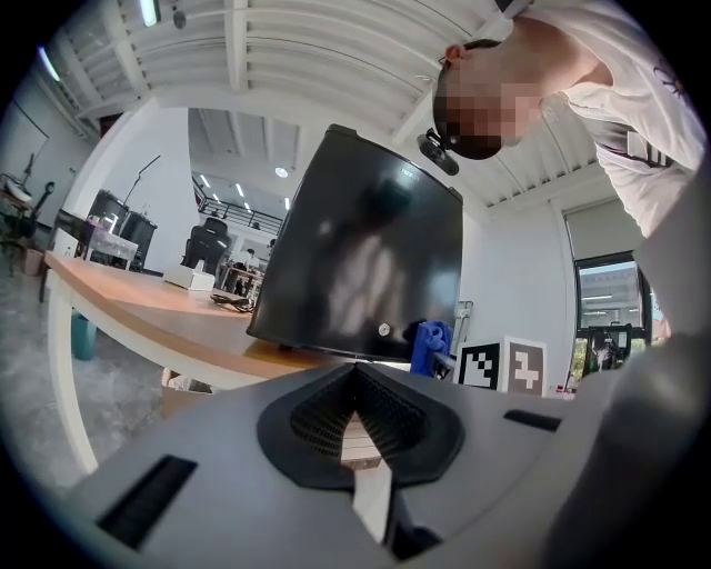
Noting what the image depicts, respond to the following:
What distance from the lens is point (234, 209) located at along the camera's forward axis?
4532 mm

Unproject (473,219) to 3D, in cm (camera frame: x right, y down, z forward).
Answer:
(193.3, -99.7, 226.0)

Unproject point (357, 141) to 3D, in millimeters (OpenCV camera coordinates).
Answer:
(9, -308, 306)

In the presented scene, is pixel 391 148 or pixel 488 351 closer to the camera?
pixel 488 351

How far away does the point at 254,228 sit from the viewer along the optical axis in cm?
481.8

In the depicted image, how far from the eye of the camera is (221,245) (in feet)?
5.329

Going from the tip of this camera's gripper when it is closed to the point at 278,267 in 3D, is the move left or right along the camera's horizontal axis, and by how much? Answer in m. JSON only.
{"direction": "left", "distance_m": 0.121}

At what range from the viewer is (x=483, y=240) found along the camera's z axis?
7.304 ft

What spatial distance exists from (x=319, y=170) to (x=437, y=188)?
29.2 centimetres

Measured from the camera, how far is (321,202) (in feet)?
0.890

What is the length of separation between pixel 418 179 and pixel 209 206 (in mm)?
6825

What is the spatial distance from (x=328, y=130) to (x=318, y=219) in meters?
0.233

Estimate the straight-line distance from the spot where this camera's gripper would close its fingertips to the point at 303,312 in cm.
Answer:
16.0

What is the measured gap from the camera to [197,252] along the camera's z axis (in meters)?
1.514

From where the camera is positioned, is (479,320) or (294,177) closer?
(479,320)

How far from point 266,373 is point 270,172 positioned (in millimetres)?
5851

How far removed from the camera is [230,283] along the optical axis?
8.797ft

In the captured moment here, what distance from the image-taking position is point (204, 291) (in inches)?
25.28

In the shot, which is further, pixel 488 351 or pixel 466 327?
pixel 466 327

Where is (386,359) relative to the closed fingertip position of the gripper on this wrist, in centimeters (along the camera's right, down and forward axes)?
(5.2, 8.8, 17.5)

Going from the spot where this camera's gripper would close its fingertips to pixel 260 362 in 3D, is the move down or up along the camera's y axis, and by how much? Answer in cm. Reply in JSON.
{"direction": "down", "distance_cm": 5.5}

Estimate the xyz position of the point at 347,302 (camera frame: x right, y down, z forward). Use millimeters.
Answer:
(-10, 34, 270)

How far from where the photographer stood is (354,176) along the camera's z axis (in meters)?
0.296

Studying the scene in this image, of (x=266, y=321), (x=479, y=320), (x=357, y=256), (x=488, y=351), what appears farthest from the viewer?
(x=479, y=320)

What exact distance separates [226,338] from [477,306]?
2.795m

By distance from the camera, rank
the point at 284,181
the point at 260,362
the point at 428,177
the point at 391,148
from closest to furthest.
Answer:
the point at 260,362 → the point at 428,177 → the point at 391,148 → the point at 284,181

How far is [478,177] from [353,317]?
107.60 inches
